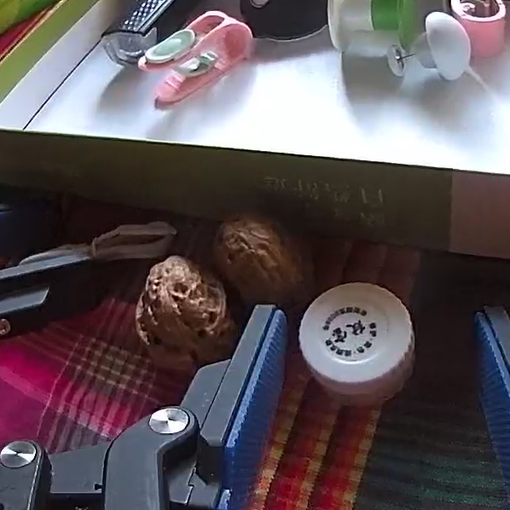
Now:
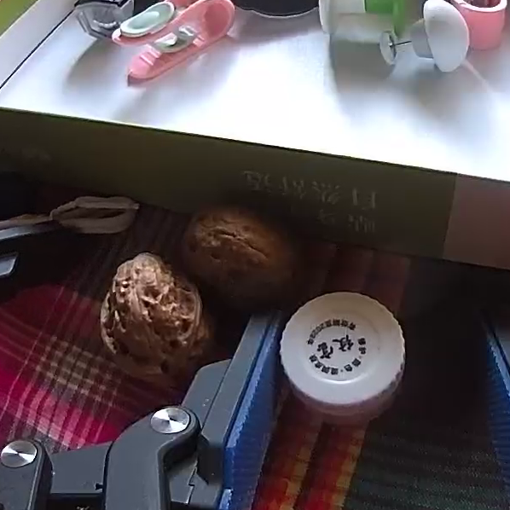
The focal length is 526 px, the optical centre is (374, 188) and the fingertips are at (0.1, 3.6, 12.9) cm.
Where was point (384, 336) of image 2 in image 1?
[393, 321]
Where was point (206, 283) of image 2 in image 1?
[230, 280]
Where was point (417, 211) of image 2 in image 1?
[421, 205]
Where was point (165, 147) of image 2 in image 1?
[192, 161]
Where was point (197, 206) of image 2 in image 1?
[223, 212]
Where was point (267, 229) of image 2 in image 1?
[284, 230]
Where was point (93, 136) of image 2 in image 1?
[125, 154]
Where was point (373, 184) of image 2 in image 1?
[379, 183]
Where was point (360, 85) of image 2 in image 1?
[371, 97]
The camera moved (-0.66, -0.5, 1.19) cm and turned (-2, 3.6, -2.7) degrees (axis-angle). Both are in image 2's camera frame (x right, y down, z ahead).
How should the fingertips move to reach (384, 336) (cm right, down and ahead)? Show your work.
In image 1: (393, 321)
Lens distortion: small
Without the rotation = (393, 321) rotated by (2, -3.6, 2.7) degrees = (354, 302)
Disparity in y = 302 - 336 = -34 px
Pixels from centre = 302 - 188 = 114 px
Depth = (focal length * move down - pixels from centre * move ahead) / disparity = (526 * (-0.5) - 114 * 1.19) / (-34) = (-263 - 135.66) / (-34) = -398.66 / (-34) = 11.7 cm
Right of the camera = (x - centre x) * depth / focal length = (384 - 374) * 11.7 / 526 = 0.2 cm
Down from the camera = (y - centre y) * depth / focal length = (336 - 188) * 11.7 / 526 = 3.3 cm
Offset = (right, down, depth) - fingertips = (0.2, 3.3, 11.7) - (0.1, 3.6, 12.9) = (0.1, -0.3, -1.2) cm
Is that point where the fingertips would close? yes
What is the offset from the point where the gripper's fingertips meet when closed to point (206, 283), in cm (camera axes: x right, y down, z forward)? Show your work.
In image 1: (230, 280)
Lens distortion: small
Without the rotation = (230, 280) rotated by (2, -3.6, 2.7) degrees = (191, 255)
Disparity in y = 255 - 283 = -28 px
Pixels from centre = 255 - 188 = 67 px
Depth = (focal length * move down - pixels from centre * move ahead) / disparity = (526 * (-0.5) - 67 * 1.19) / (-28) = (-263 - 79.73) / (-28) = -342.73 / (-28) = 12.2 cm
Right of the camera: about -4.1 cm
Down from the camera: about 2.3 cm
Offset = (right, down, depth) - fingertips = (-4.1, 2.3, 12.2) - (0.1, 3.6, 12.9) = (-4.2, -1.3, -0.7) cm
Is that point where the fingertips would close? maybe
